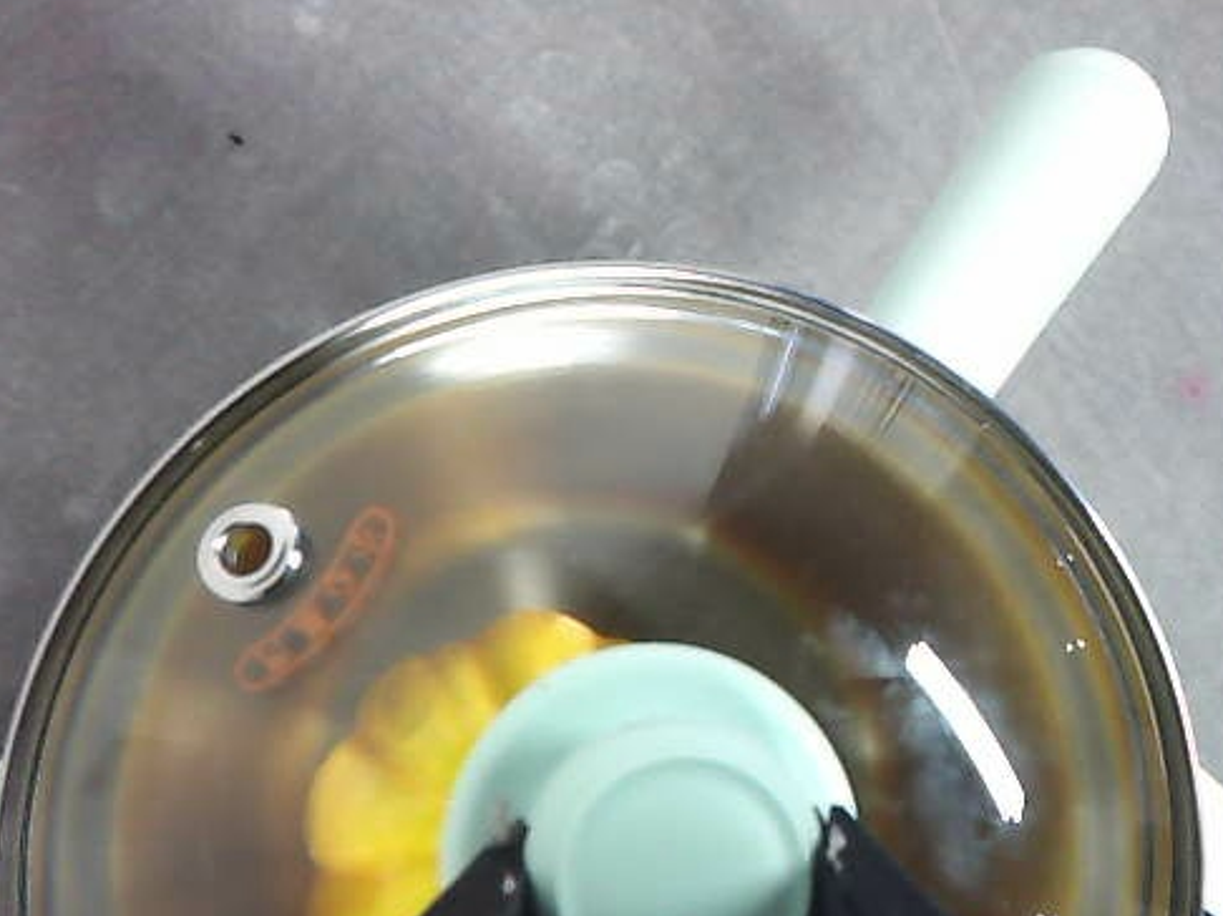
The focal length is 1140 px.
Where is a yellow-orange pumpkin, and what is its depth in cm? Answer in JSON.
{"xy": [418, 756], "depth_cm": 15.9}
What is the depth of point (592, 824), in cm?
10.8
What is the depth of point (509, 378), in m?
0.155
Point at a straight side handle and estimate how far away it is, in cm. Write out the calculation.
Pixel: (1020, 202)
Edge pixels: (962, 162), (1098, 252)
Apparent size = sqrt((1098 - 962)**2 + (252 - 162)**2) = 163 px
Actual size ~ 2.9 cm
Depth = focal length * actual size / apparent size = 1140 * 2.9 / 163 = 20.3 cm
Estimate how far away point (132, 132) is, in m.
0.300
